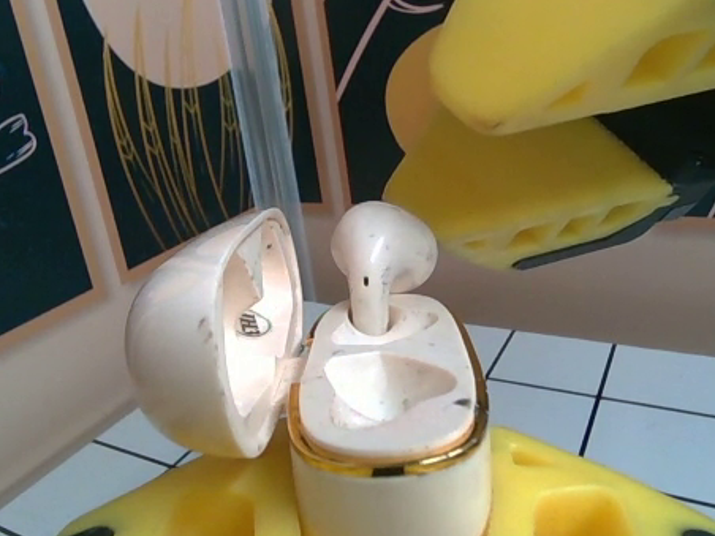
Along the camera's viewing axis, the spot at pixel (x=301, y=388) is 3 in out.
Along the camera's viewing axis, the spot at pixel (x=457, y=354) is 3 in out.
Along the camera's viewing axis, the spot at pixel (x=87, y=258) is 24 in out.
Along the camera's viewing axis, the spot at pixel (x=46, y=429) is 23 in out.
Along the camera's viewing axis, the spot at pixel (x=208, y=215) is 29 in out.
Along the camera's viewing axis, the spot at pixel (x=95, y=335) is 24 in out.
